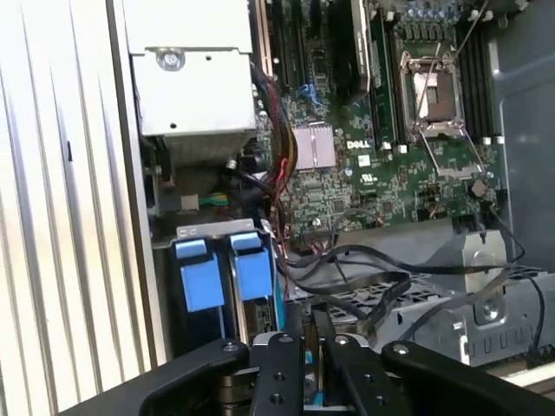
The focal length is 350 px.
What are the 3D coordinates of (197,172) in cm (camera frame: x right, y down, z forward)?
(-7.4, -3.7, 32.0)

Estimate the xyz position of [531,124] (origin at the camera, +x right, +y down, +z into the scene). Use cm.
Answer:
(29.0, -10.1, 38.7)

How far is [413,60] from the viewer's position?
38.4 centimetres

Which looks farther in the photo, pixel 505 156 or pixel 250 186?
pixel 505 156

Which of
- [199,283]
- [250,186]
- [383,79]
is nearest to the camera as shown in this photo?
[199,283]

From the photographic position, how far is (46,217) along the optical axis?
1.017 ft

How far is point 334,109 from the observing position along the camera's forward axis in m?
0.362

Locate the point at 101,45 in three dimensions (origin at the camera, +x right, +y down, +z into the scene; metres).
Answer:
(-0.167, -0.159, 0.323)

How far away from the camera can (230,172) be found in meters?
0.302

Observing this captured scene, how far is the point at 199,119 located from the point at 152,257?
0.078m

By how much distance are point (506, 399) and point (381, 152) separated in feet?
1.063

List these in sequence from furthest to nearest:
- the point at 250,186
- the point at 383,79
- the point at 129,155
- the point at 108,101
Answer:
the point at 383,79 > the point at 108,101 > the point at 250,186 > the point at 129,155

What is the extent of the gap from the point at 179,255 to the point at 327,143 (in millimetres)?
217

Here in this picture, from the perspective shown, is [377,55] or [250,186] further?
[377,55]

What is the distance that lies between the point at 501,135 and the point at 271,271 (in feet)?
1.171

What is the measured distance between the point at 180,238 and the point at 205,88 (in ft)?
0.276

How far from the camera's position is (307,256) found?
0.354 m

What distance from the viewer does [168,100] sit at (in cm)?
18.1

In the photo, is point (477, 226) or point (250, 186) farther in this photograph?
point (477, 226)

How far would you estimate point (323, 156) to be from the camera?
1.157ft

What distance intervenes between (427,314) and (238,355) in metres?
0.220

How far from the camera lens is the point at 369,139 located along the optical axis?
14.68 inches

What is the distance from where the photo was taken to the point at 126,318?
32.9cm
